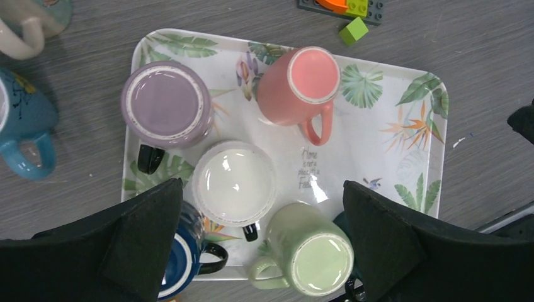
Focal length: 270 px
### Which of the handle at <17, 162> or the blue mug at <28, 113> sits with a smaller gap to the image's lower border?
the handle

### To put the blue mug at <28, 113> at the image centre by turning the camera, should the camera turn left or right?
left

### To approach the handle at <17, 162>, should a gripper at the image's centre head right or left in the picture?
left

